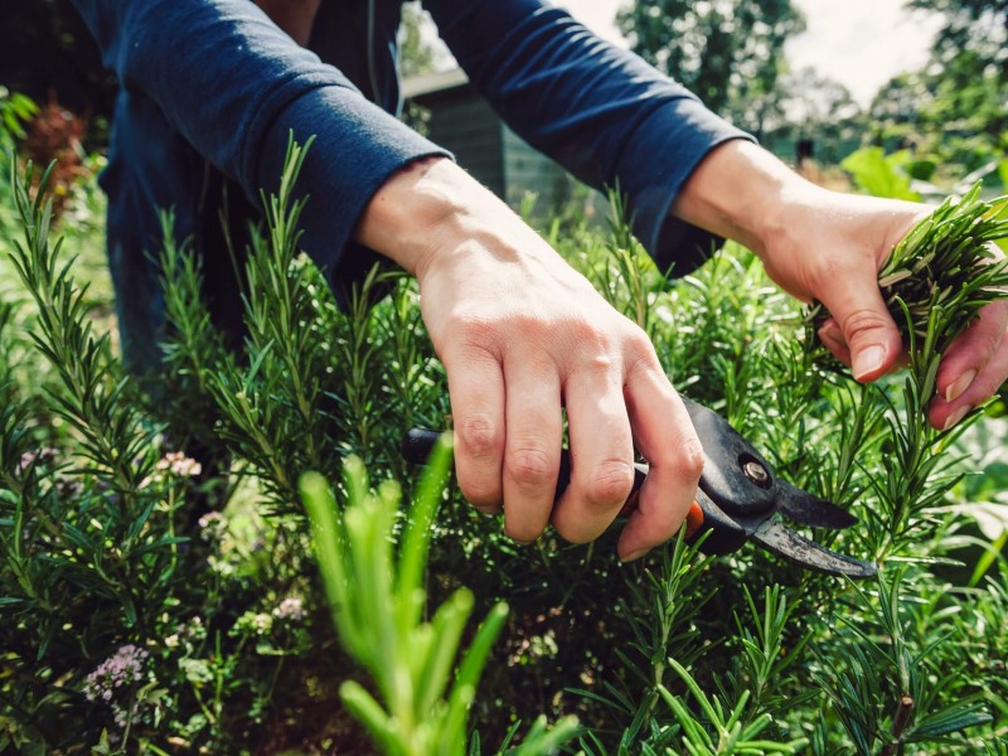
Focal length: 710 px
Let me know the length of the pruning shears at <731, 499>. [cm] The true length of the pruning shears at <731, 499>, not its pixel size, is 20.0 centimeters.
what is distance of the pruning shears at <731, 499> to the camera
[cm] From the viewpoint of this photo, the pruning shears at <731, 499> is 29.0 centimeters away.
